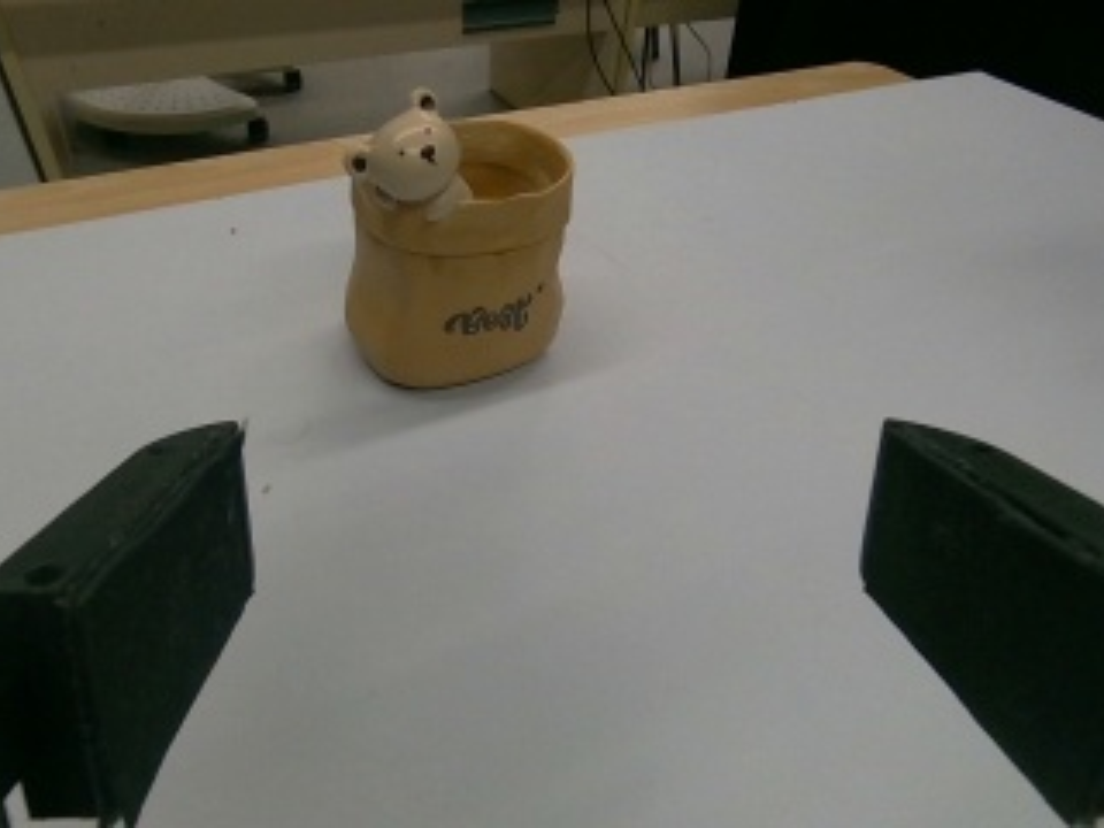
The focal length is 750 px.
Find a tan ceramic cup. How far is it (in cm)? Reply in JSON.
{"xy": [457, 277], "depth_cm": 25.5}
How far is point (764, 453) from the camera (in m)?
0.272
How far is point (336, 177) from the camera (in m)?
0.456
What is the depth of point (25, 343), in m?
0.302
